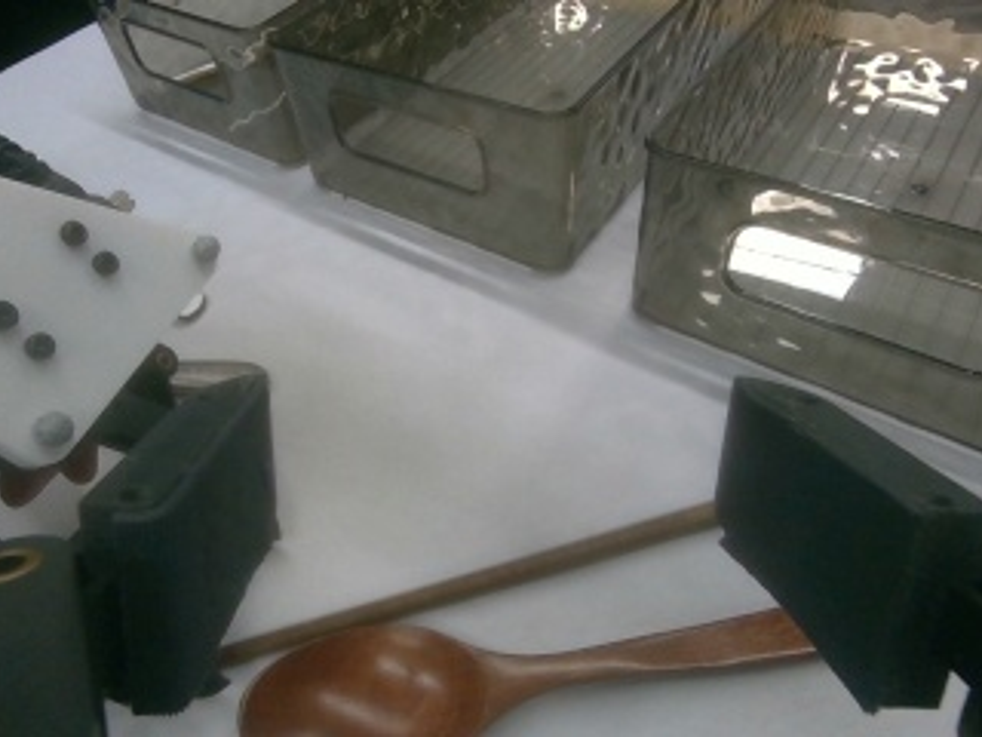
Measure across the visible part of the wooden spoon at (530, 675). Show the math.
True span ≈ 12.9 cm
Endpoints: (251, 687), (732, 668)
Span in pixels = √((732 - 251)² + (687 - 668)²) = 481 px
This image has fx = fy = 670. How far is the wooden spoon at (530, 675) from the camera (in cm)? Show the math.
Depth = focal length · true span / span in pixels = 670 · 12.9 / 481 = 18.0 cm
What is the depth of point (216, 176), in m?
0.370
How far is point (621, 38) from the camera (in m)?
0.409
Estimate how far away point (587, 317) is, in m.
0.271
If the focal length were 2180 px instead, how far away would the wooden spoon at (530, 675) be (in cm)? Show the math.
Depth = focal length · true span / span in pixels = 2180 · 12.9 / 481 = 58.5 cm
